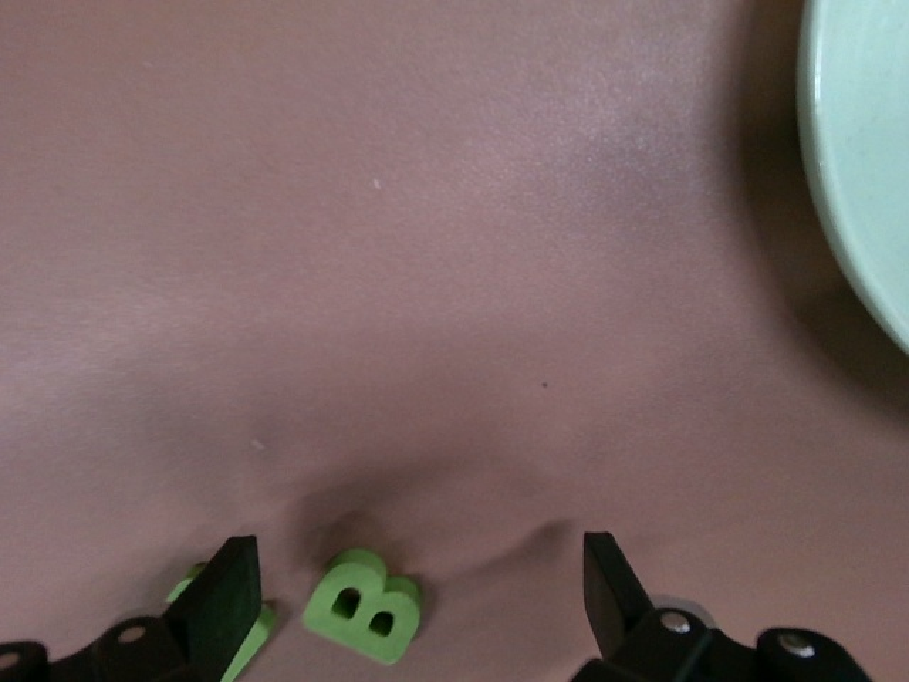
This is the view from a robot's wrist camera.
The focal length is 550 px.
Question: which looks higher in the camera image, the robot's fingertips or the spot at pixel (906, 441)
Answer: the spot at pixel (906, 441)

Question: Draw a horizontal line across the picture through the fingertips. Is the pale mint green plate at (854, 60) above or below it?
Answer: above

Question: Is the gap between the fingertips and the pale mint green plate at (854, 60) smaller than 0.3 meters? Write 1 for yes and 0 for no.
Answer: 1

